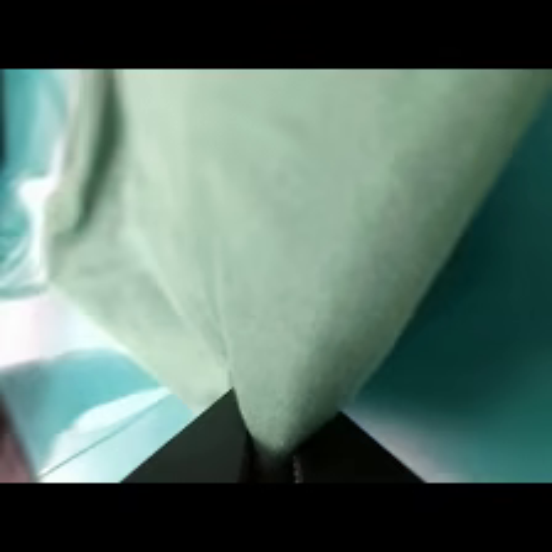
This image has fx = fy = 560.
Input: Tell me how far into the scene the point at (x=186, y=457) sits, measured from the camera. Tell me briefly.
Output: The point at (x=186, y=457) is at a depth of 11.4 cm.
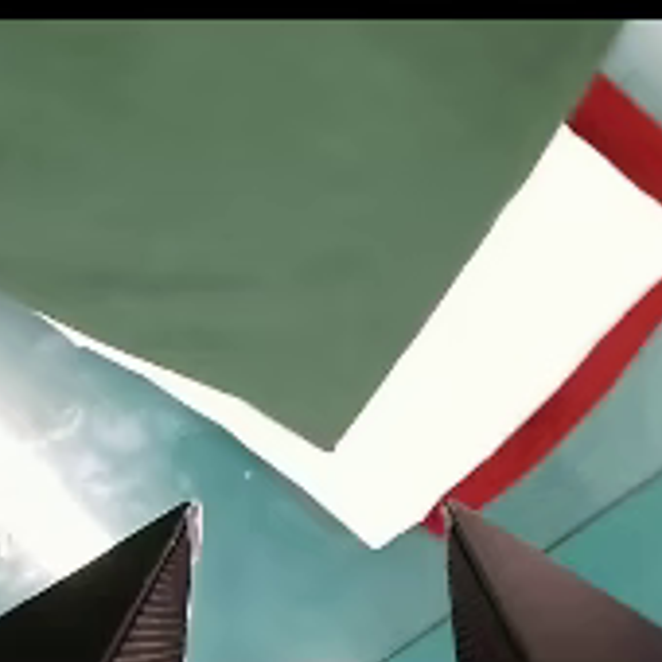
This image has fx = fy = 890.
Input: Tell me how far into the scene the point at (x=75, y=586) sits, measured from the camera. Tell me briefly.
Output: The point at (x=75, y=586) is at a depth of 12.3 cm.
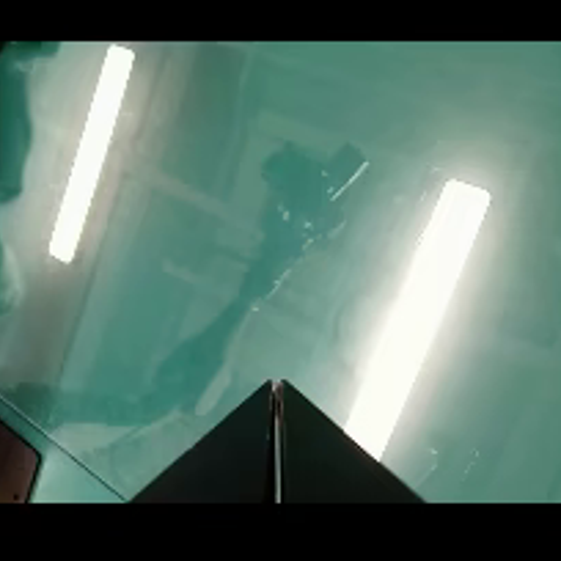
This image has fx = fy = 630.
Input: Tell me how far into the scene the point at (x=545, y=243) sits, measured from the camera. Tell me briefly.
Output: The point at (x=545, y=243) is at a depth of 40.5 cm.
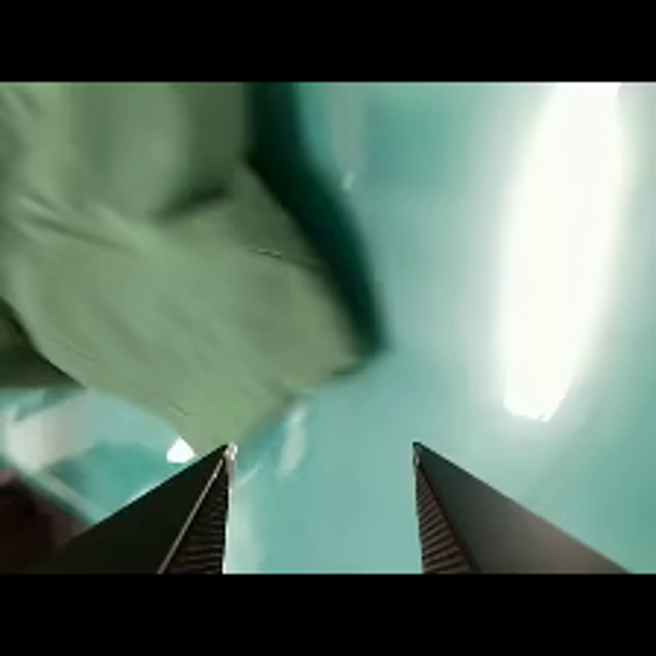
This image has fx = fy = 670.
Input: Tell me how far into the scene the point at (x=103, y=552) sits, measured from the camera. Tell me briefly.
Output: The point at (x=103, y=552) is at a depth of 11.0 cm.
